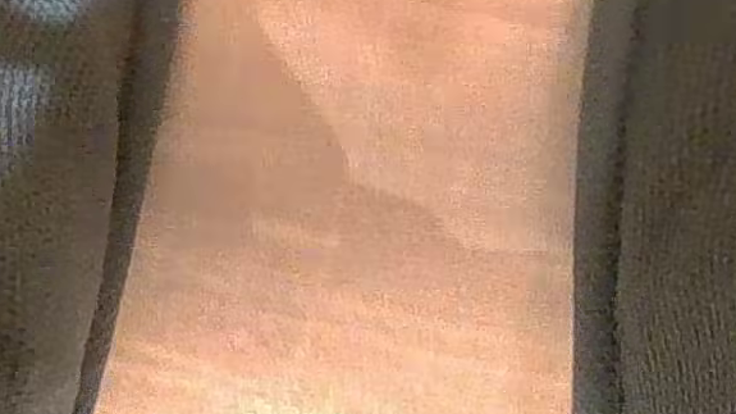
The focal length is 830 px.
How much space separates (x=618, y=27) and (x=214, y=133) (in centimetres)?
6.1

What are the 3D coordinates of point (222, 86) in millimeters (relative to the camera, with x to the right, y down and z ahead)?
(-21, -18, 118)

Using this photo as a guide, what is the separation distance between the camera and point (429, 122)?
0.395 feet

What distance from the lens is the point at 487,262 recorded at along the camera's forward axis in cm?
12.5

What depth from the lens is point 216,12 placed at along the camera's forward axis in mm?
116

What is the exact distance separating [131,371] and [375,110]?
0.180 ft

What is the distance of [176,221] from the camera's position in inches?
4.81

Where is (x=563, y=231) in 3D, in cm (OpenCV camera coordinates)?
(2.9, 0.3, 12.5)

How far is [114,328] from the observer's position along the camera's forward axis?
12.6 cm

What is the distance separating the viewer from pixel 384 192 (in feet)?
0.400

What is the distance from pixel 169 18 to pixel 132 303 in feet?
0.141

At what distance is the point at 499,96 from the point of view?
12.1 centimetres

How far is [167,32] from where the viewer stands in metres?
0.118

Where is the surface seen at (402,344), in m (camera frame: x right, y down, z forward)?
(0.005, 0.021, 0.127)

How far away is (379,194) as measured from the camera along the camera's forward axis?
12.2cm

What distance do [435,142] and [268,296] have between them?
3.4cm
